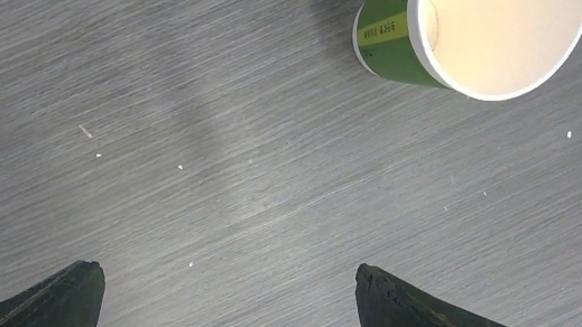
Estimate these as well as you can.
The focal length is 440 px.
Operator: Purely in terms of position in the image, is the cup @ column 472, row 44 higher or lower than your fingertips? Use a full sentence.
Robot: In the image, the cup @ column 472, row 44 appears higher than the fingertips.
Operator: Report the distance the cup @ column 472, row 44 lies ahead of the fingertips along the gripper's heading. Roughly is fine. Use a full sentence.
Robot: The forward distance from the fingertips along the gripper's pointing direction to the cup @ column 472, row 44 is 6 in.
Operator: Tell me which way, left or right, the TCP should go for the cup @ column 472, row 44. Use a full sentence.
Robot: Measured against the claw, the cup @ column 472, row 44 lies right.
